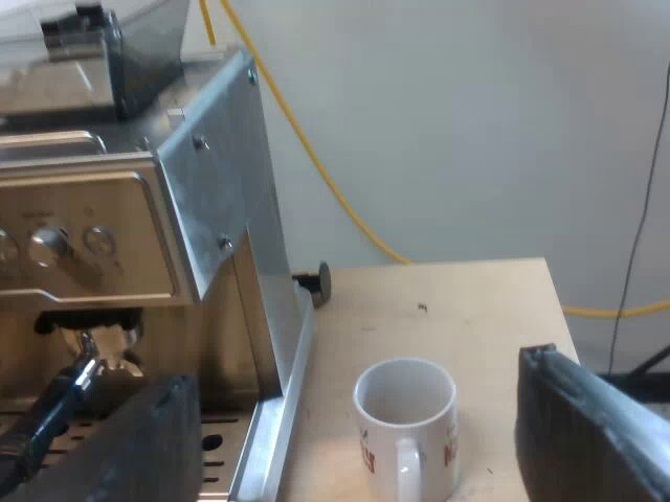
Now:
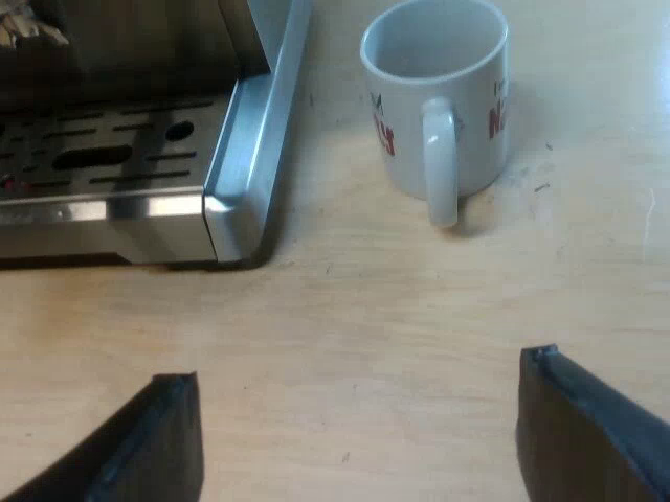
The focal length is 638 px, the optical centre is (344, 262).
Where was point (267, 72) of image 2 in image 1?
[280, 396]
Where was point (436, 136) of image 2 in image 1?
[406, 467]
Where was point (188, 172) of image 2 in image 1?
[217, 478]
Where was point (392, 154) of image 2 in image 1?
[372, 472]
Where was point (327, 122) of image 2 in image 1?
[320, 434]
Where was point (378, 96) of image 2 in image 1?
[365, 430]
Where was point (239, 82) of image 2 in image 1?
[258, 403]
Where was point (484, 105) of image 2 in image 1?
[440, 443]
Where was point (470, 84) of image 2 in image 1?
[430, 430]
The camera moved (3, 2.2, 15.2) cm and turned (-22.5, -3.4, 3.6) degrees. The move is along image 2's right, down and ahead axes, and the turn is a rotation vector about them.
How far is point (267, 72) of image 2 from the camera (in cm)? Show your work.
In image 1: (280, 396)
Lens distortion: small
With the camera's turn undone = (280, 396) rotated by (22.5, 3.4, -3.6) degrees = (319, 145)
Disparity in y = 145 - 72 = 73 px
Pixels from centre = 145 - 262 = -117 px
Depth = (focal length * move down - pixels from centre * move ahead) / disparity = (638 * 2.2 - (-117) * 15.2) / 73 = (1403.6 - (-1778.4)) / 73 = 3182 / 73 = 43.6 cm
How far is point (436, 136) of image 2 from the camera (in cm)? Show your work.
In image 1: (406, 467)
Lens distortion: small
With the camera's turn undone = (406, 467) rotated by (22.5, 3.4, -3.6) degrees = (446, 205)
Disparity in y = 205 - 136 = 69 px
Pixels from centre = 205 - 262 = -57 px
Depth = (focal length * move down - pixels from centre * move ahead) / disparity = (638 * 2.2 - (-57) * 15.2) / 69 = (1403.6 - (-866.4)) / 69 = 2270 / 69 = 32.9 cm
